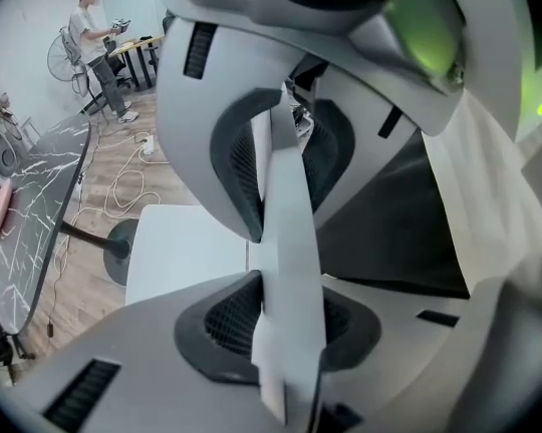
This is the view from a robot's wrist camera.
1. In this picture, how far from the camera is point (377, 161), in millimetres? Number only.
82
2. Please tell me whether point (201, 148) or point (136, 217) is farther from the camera.
point (136, 217)
3. How far off is point (335, 126) from whoever took this picture, in millimetres? Number only.
78
4. Estimate how far point (153, 167) lies from point (335, 126) in the physical scene. In millimetres, please. Number only.
1359
5. From where this photo was taken, how far away is point (153, 167), in millimetres? Number only.
977
6. Range to point (149, 102), in millimetres? Number only.
1274
